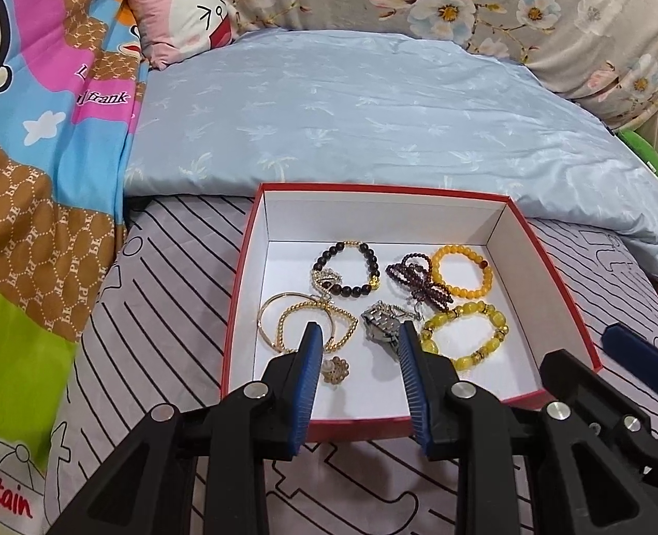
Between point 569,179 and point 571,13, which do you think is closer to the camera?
point 569,179

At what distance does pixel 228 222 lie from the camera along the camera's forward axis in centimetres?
30.5

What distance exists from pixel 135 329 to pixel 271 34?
2.968ft

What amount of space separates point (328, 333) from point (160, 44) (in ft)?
2.488

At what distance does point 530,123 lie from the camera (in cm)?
51.5

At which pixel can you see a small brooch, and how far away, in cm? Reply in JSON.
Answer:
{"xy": [337, 369], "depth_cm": 21.1}

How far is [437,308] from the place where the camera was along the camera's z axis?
0.252 meters

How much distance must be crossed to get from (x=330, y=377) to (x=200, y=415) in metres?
0.141

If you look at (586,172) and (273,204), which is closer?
(273,204)

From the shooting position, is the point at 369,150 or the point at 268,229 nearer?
the point at 268,229

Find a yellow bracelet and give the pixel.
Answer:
(465, 335)

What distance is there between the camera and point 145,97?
444mm

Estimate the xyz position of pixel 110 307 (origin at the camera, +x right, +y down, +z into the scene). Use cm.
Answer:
(-19.3, 3.8, 23.0)

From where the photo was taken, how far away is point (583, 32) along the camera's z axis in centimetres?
58.7

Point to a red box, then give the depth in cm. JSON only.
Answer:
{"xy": [551, 275], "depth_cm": 20.6}

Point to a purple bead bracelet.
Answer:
(419, 280)

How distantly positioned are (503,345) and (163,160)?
15.36 inches

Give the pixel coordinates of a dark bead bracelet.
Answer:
[354,267]

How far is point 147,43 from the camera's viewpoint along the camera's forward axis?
1.715ft

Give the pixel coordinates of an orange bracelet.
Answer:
(463, 271)

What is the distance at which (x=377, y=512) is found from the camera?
15.2 centimetres

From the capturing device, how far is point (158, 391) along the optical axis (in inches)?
7.54

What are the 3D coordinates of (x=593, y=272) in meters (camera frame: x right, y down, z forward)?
(0.317, 0.012, 0.287)
